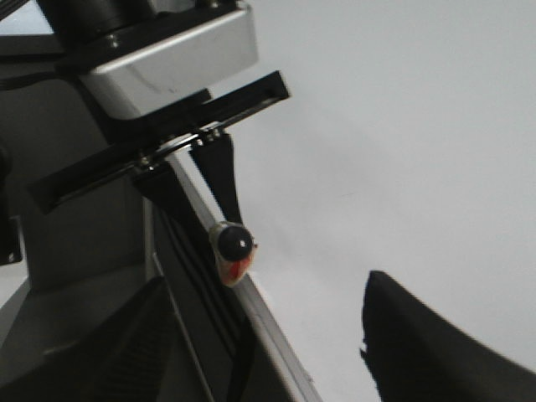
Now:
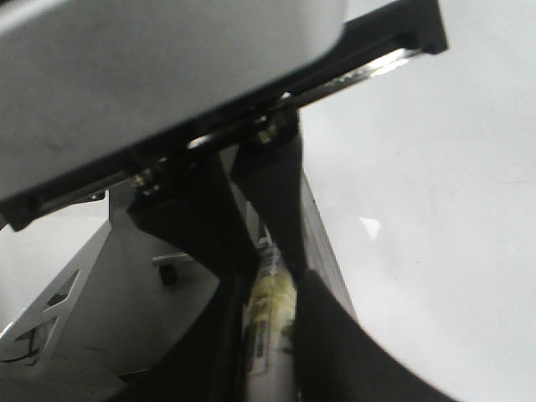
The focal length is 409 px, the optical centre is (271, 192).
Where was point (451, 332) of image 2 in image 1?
[317, 292]
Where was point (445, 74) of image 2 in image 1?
[292, 134]
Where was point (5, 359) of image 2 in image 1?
out of view
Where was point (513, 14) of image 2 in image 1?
[327, 96]
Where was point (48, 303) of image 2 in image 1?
out of view
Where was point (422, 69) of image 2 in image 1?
[278, 132]
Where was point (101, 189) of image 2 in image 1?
on the gripper
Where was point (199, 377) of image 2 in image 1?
on the gripper
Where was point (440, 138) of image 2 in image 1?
[295, 173]
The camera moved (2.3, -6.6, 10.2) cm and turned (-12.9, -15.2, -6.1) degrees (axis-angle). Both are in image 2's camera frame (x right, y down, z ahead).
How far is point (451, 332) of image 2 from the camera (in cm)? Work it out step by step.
Match in image 1: (317, 292)
Lens distortion: small
Corrected for the turn = (317, 292) rotated by (12.9, 15.2, 6.1) degrees = (423, 211)
Shift in y = 211 − 332 = -121 px
Pixels from centre = 211 − 192 = 19 px
Depth = (focal length × move down − pixels from centre × move ahead) / shift = (409 × (-6.6) − 19 × 10.2) / (-121) = (-2699.4 − 193.8) / (-121) = -2893.2 / (-121) = 23.9 cm
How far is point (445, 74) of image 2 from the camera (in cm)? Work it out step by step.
Match in image 1: (292, 134)
Lens distortion: small
Corrected for the turn = (292, 134) rotated by (12.9, 15.2, 6.1) degrees = (422, 38)
Shift in y = 38 − 74 = -36 px
Pixels from centre = 38 − 192 = -154 px
Depth = (focal length × move down − pixels from centre × move ahead) / shift = (409 × (-6.6) − (-154) × 10.2) / (-36) = (-2699.4 − (-1570.8)) / (-36) = -1128.6 / (-36) = 31.3 cm
